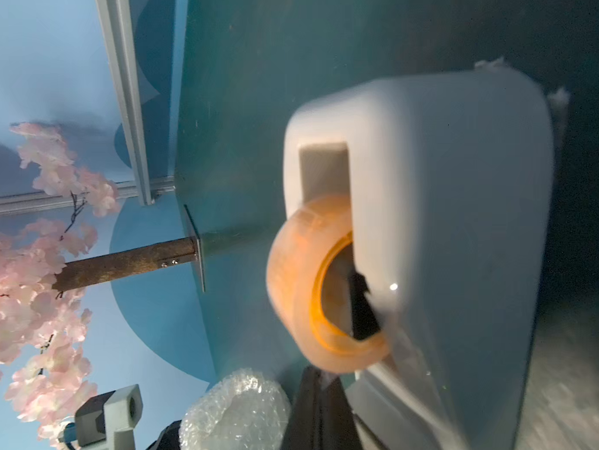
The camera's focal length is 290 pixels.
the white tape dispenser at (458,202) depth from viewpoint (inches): 2
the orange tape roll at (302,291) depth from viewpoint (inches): 3
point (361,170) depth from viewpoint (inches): 2
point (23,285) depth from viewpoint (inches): 19
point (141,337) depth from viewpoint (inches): 33
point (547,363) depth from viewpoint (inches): 3
